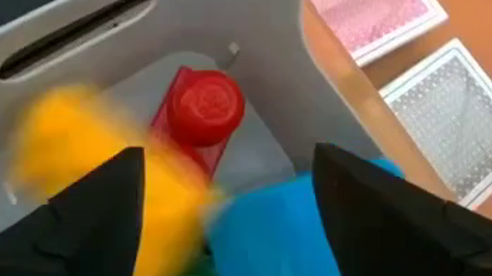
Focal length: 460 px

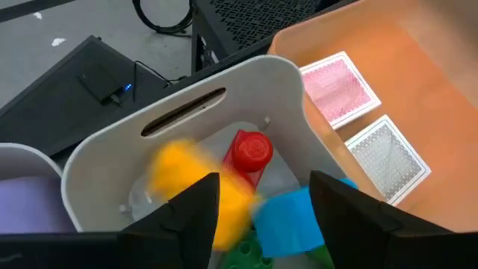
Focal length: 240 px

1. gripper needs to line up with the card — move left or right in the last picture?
right
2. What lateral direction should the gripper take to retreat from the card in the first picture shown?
left
